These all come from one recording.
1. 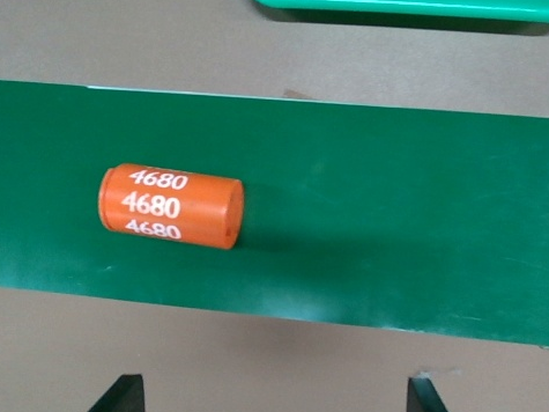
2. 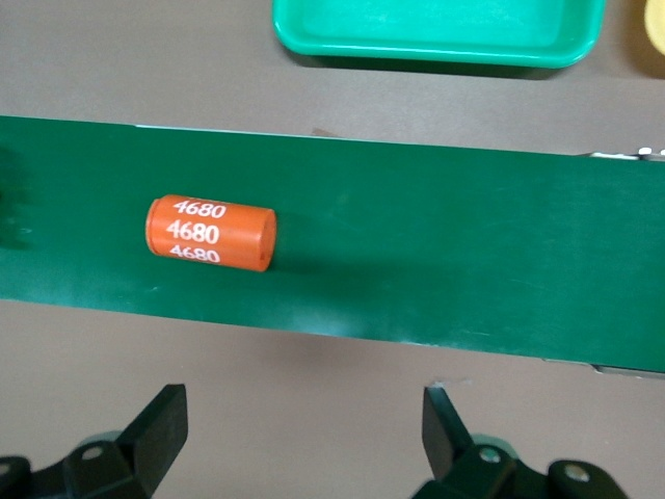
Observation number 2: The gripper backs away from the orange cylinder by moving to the right.
